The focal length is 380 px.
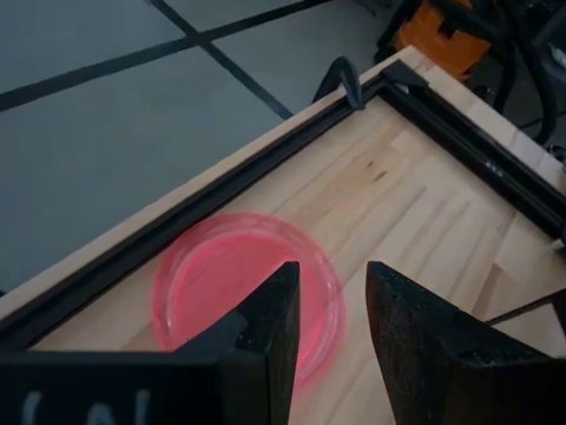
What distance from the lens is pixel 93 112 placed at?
145.9 centimetres

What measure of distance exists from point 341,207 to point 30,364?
1.251 ft

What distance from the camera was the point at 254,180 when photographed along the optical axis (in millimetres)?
383

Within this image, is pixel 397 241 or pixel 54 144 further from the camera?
pixel 54 144

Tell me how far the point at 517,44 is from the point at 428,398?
2.403 meters

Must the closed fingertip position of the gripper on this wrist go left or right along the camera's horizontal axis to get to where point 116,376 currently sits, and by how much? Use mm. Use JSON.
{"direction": "left", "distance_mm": 31}

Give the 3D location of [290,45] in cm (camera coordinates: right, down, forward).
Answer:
(4.6, -93.9, 215.4)

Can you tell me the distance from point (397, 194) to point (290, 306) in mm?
394

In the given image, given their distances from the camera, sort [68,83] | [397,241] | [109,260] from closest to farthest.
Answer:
[109,260], [397,241], [68,83]

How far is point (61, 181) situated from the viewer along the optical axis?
49.66 inches

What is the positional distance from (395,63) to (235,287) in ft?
1.431

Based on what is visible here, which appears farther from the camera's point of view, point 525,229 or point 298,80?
point 298,80

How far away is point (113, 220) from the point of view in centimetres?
123.8

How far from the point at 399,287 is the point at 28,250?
1.267 metres

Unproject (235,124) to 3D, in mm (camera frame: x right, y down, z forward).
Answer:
(-202, -377, 1658)

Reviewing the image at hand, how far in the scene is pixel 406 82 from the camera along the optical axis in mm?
548

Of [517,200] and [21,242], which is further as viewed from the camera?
[21,242]

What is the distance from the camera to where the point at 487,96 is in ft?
7.572

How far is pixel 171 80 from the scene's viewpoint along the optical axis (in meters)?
1.691

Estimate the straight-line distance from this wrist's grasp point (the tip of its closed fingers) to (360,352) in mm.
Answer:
241

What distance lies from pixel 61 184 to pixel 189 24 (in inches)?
45.17

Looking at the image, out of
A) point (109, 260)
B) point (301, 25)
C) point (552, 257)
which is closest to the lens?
point (109, 260)

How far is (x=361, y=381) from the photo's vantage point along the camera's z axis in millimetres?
309

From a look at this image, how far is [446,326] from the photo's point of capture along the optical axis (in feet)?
0.217

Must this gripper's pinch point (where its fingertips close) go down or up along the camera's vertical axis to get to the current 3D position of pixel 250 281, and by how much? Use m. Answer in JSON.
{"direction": "down", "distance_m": 0.039}

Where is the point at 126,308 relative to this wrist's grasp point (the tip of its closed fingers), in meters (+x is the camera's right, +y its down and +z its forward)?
(-0.132, 0.051, 0.180)

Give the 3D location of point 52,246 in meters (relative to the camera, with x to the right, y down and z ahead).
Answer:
(-0.666, 0.098, 1.137)
